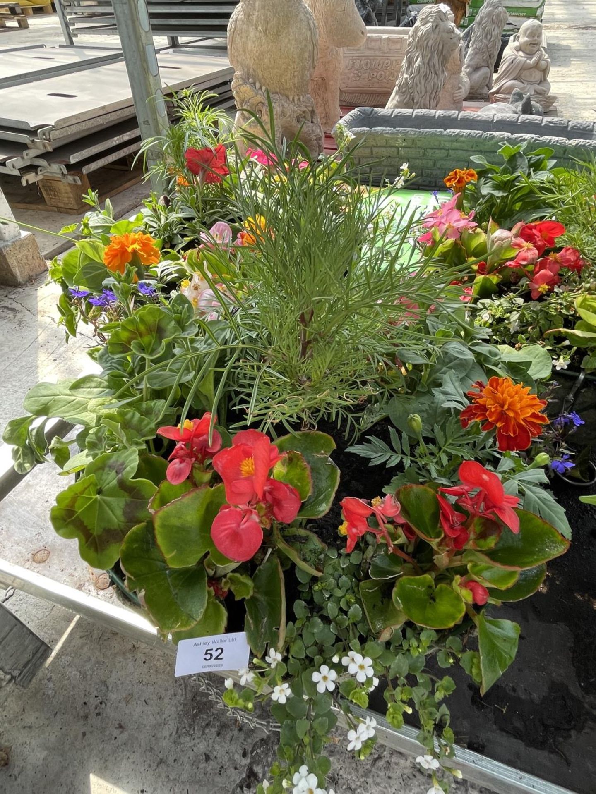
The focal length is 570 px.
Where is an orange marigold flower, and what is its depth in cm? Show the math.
Location: (506, 412)
Opposite edges: (467, 392), (541, 429)
Size in pixels = √((541 - 467)² + (429 - 392)²) = 83 px
Physical size ≈ 6.8 cm
Distance from the camera = focal length × physical size / size in pixels = 570 × 6.8 / 83 = 46.7 cm
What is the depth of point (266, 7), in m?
1.502
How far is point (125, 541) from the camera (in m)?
0.465
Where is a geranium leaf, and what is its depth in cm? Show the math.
Location: (103, 506)
Opposite edges: (79, 552), (134, 449)
Size in pixels = √((134 - 79)² + (552 - 449)²) = 117 px
Physical size ≈ 9.9 cm
Distance from the camera = focal length × physical size / size in pixels = 570 × 9.9 / 117 = 48.2 cm
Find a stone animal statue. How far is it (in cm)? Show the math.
Location: (425, 61)
Opposite edges: (410, 108), (442, 9)
Size in pixels = √((442 - 410)² + (108 - 9)²) = 104 px
Physical size ≈ 35.4 cm
Distance from the camera = focal length × physical size / size in pixels = 570 × 35.4 / 104 = 194.0 cm
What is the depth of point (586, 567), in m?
0.665
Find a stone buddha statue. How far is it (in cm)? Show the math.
Location: (525, 68)
Opposite edges: (522, 92), (531, 20)
Size in pixels = √((531 - 522)² + (92 - 20)²) = 73 px
Physical size ≈ 33.4 cm
Distance from the camera = focal length × physical size / size in pixels = 570 × 33.4 / 73 = 260.8 cm
